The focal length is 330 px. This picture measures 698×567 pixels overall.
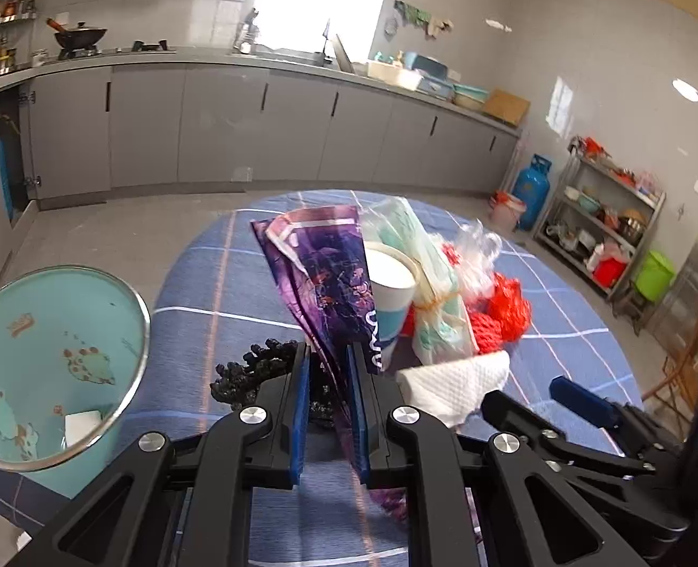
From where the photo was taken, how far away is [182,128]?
1379 mm

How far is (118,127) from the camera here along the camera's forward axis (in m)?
1.182

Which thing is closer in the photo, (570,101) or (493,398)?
(493,398)

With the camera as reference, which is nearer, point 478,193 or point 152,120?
point 152,120

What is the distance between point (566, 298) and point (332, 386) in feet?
1.560

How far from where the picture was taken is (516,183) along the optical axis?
8.397ft

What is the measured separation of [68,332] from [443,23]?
10.506 ft

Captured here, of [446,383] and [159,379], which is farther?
[446,383]

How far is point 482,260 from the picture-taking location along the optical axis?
0.906 feet

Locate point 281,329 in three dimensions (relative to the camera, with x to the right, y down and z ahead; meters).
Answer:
(-0.053, 0.037, 0.256)

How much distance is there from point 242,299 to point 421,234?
15.4cm

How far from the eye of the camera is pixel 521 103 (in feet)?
8.406

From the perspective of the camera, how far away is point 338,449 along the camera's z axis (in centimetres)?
18.3

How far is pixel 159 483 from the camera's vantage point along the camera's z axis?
51 millimetres

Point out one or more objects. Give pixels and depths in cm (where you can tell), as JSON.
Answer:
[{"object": "metal shelf rack", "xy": [604, 220], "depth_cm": 200.0}, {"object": "light-blue trash bin", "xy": [44, 359]}, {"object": "purple foil wrapper", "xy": [327, 263], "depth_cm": 11.2}, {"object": "blue gas cylinder", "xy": [532, 188], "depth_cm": 241.8}]

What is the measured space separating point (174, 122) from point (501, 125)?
261.9 centimetres

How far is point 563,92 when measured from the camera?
2178mm

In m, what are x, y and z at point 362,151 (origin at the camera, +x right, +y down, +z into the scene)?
(0.095, -0.856, 2.034)
